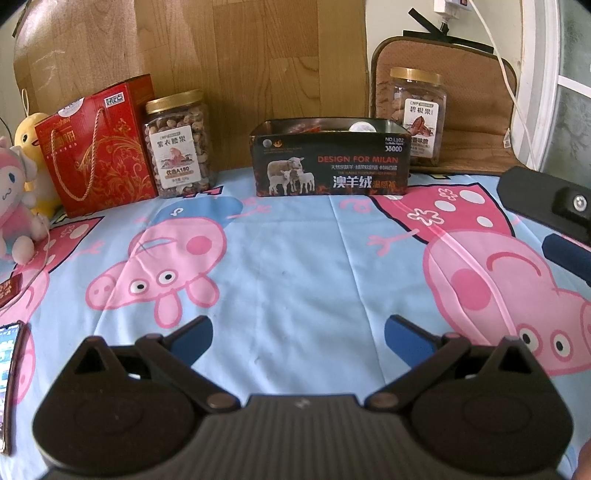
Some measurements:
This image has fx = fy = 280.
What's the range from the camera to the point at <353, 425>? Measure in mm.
47 mm
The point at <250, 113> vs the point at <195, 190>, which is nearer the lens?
The point at <195, 190>
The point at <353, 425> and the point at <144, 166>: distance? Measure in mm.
427 mm
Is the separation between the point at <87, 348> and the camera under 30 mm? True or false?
False
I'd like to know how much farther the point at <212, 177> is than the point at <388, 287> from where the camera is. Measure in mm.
175 mm
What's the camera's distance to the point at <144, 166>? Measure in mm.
351 mm
